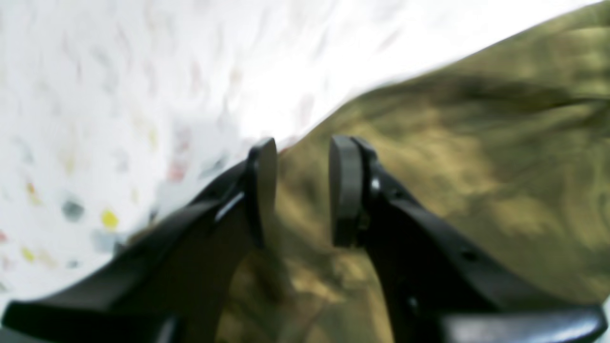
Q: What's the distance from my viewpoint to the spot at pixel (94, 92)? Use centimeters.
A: Roughly 16.3 cm.
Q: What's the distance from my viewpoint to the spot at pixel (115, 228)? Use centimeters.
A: Roughly 16.3 cm.
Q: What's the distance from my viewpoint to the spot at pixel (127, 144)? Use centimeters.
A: Roughly 16.5 cm.
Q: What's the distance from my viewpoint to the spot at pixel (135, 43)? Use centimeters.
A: Roughly 16.6 cm.
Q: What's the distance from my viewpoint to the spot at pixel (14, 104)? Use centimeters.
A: Roughly 15.8 cm.
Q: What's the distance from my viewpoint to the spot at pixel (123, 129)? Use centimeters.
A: Roughly 16.5 cm.
